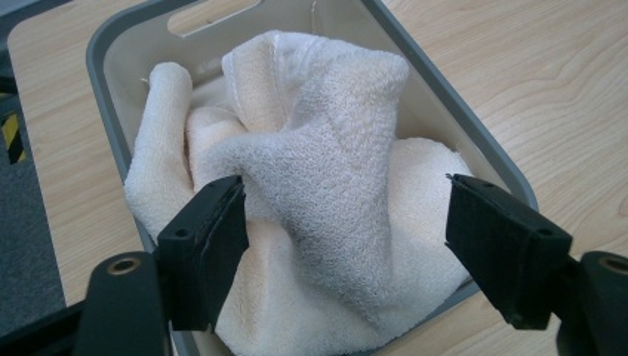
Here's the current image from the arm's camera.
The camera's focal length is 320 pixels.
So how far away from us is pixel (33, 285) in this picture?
about 87.2 cm
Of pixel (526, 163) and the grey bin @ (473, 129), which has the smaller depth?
the grey bin @ (473, 129)
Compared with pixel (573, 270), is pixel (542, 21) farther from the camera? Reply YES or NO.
YES
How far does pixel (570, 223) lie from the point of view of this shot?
about 24.7 cm
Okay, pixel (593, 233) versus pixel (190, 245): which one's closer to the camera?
pixel (190, 245)
